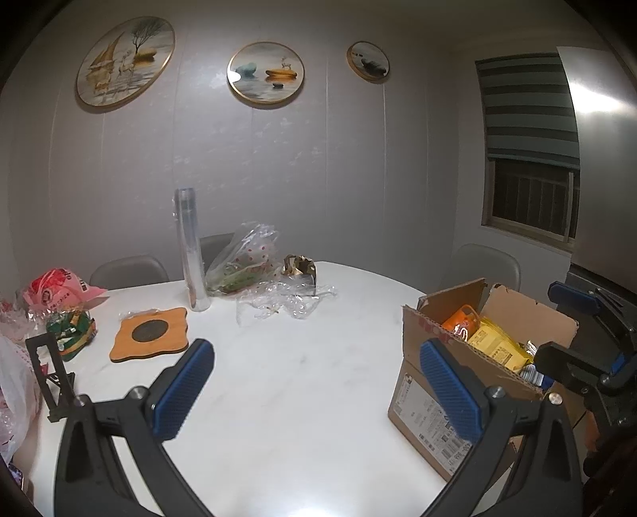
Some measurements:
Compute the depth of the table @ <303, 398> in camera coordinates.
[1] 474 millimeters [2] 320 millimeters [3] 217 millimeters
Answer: [2] 320 millimeters
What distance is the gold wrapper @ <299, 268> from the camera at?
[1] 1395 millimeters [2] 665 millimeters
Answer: [2] 665 millimeters
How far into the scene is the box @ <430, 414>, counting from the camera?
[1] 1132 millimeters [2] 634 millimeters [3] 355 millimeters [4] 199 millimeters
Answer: [4] 199 millimeters
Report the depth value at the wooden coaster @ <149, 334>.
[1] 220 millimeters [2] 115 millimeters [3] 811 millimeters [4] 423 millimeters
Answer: [4] 423 millimeters
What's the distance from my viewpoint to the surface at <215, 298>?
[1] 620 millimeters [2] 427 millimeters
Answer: [1] 620 millimeters
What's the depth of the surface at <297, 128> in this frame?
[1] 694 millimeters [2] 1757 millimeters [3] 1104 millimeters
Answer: [3] 1104 millimeters
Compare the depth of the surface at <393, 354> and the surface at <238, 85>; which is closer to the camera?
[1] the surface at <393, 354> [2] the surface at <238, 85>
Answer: [1] the surface at <393, 354>
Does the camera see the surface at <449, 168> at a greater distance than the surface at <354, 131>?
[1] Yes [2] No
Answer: [1] Yes
